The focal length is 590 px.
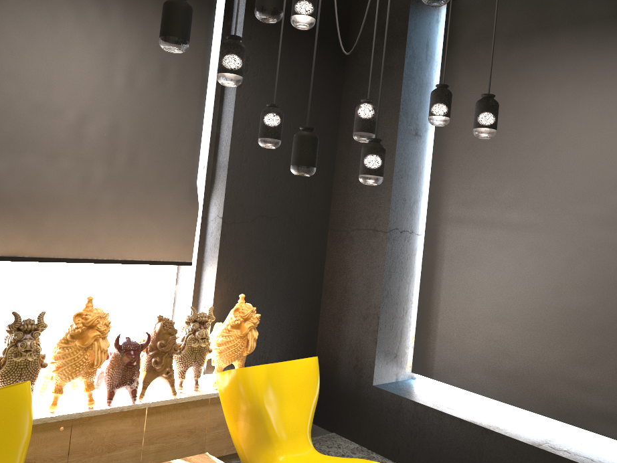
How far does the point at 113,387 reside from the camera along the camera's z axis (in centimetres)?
359

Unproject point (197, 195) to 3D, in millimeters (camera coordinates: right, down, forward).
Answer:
(-853, -277, 4573)

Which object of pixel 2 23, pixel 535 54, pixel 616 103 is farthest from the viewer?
pixel 535 54

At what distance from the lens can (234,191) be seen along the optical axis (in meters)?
4.51

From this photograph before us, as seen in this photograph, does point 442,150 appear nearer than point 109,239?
No

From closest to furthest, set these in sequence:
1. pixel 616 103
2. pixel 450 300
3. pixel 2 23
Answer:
pixel 2 23 < pixel 616 103 < pixel 450 300

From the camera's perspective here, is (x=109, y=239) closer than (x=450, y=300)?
Yes

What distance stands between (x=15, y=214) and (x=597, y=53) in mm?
3957

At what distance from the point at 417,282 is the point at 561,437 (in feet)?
5.22

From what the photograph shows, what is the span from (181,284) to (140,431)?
1.29m

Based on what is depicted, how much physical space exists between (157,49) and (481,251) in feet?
9.34

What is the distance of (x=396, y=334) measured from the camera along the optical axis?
4.86m

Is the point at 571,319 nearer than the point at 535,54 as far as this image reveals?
Yes

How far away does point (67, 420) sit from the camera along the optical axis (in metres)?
3.44

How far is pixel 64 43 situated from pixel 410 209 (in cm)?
283

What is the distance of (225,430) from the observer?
417 cm

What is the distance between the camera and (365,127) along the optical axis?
3184 millimetres

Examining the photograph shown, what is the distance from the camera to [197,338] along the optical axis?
12.8 ft

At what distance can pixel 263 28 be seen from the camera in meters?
4.56

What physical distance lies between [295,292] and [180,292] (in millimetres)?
943

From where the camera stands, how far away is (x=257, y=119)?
459 centimetres

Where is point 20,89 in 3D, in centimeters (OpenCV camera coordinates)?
(-178, -88, 365)

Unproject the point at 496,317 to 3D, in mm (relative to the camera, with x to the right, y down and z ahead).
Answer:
(1399, 637, 4412)
